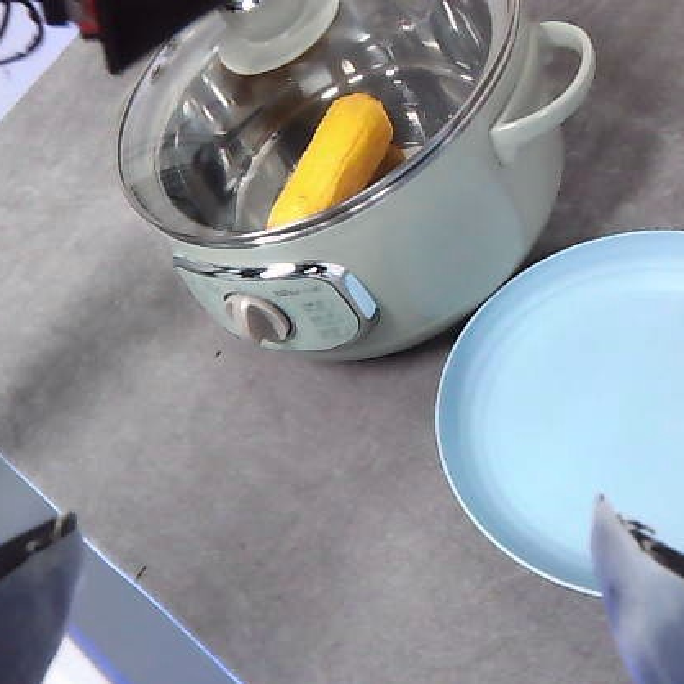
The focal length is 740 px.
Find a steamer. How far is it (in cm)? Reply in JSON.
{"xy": [445, 246], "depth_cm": 38.1}
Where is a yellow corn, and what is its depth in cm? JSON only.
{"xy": [331, 156], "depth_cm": 44.4}
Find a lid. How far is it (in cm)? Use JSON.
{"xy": [429, 66], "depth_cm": 47.5}
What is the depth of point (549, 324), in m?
0.421
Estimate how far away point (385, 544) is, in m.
0.408
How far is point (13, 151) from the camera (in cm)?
77.8
